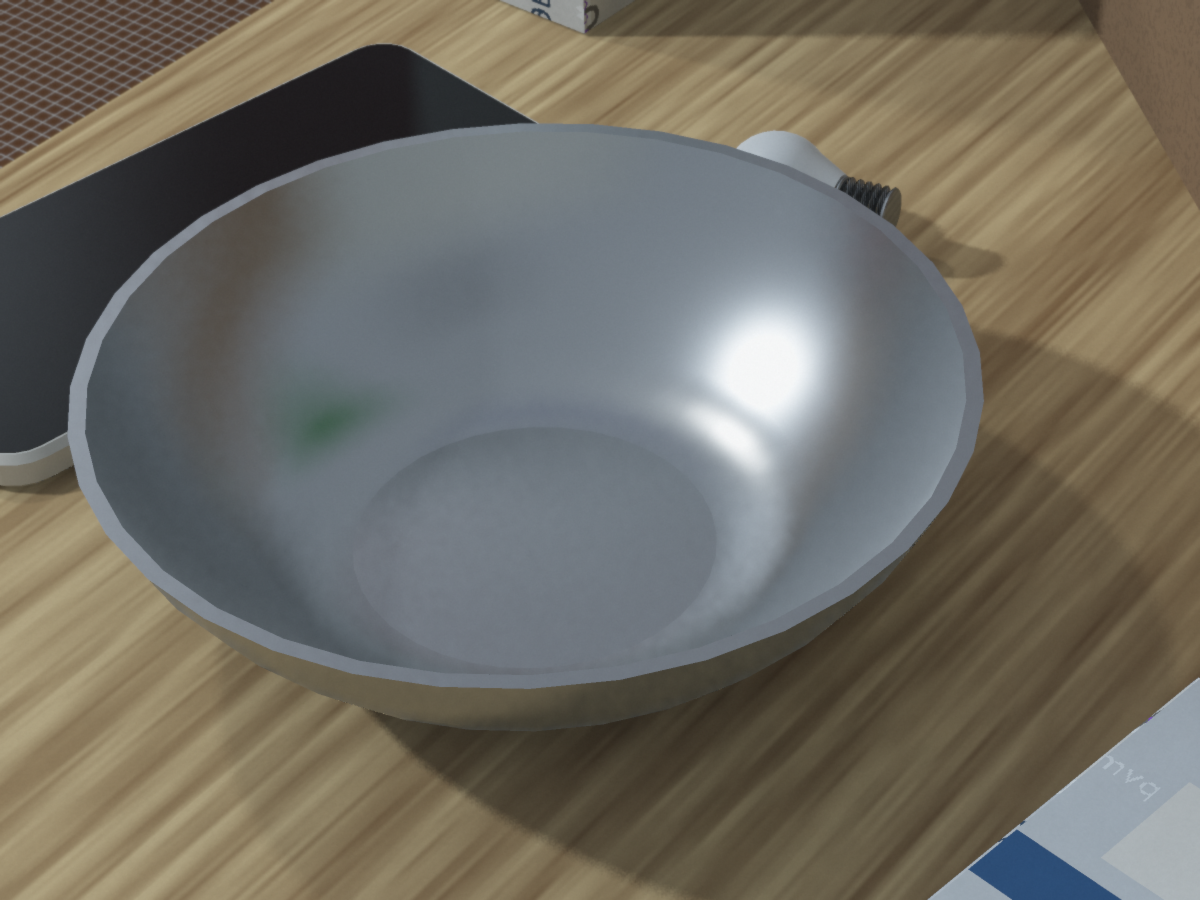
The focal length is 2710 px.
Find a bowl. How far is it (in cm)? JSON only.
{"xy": [526, 420], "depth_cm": 52.8}
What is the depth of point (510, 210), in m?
0.538
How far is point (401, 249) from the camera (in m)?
0.535
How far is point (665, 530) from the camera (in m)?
0.502
